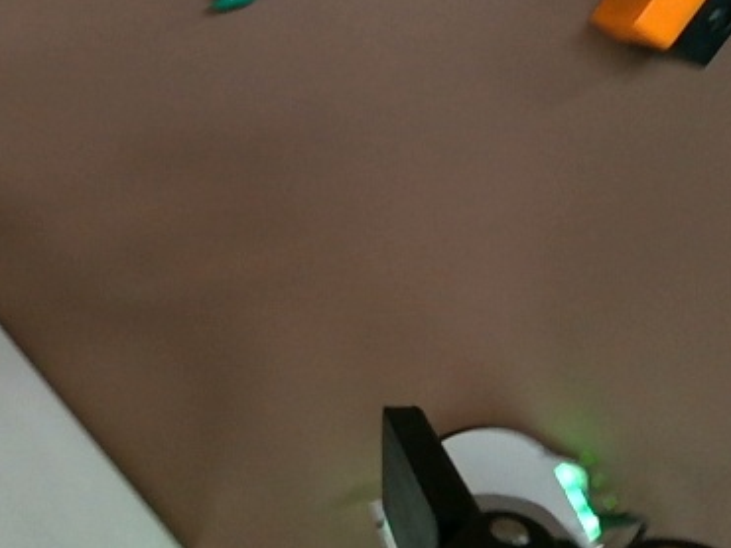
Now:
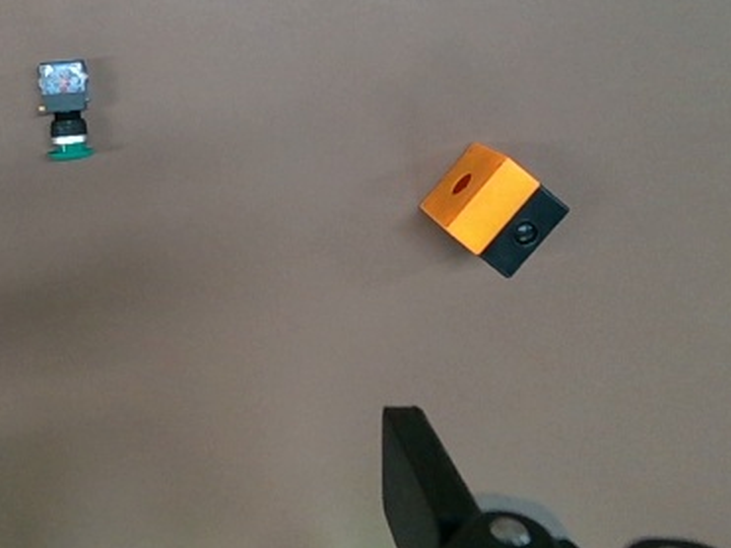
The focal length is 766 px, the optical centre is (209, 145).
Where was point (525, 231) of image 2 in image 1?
[717, 17]
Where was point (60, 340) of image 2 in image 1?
[236, 195]
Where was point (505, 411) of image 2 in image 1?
[695, 224]
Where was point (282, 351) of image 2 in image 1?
[459, 184]
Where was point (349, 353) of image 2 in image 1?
[528, 180]
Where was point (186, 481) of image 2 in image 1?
[372, 326]
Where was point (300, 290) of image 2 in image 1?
[473, 119]
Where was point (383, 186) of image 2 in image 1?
[551, 1]
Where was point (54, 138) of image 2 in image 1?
out of view
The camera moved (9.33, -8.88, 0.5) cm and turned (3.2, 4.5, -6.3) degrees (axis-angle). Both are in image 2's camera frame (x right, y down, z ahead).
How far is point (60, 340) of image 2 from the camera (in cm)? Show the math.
Same point in image 1: (236, 195)
Lens distortion: small
With the camera's turn undone = (236, 195) rotated by (-3.2, -4.5, 6.3) degrees = (168, 238)
Disparity in x = 168 - 60 = 108 px
Pixels from centre = 168 - 209 = -41 px
Depth = (focal length * move right - pixels from centre * move ahead) / disparity = (766 * 9.33 - (-41) * 0.5) / 108 = (7146.78 - (-20.5)) / 108 = 7167.28 / 108 = 66.4 cm
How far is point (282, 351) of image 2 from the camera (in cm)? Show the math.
Same point in image 1: (459, 184)
Lens distortion: small
With the camera's turn undone = (459, 184) rotated by (-3.2, -4.5, 6.3) degrees = (387, 249)
Disparity in x = 387 - 282 = 105 px
Pixels from centre = 387 - 209 = 178 px
Depth = (focal length * move right - pixels from centre * move ahead) / disparity = (766 * 9.33 - 178 * 0.5) / 105 = (7146.78 - 89) / 105 = 7057.78 / 105 = 67.2 cm
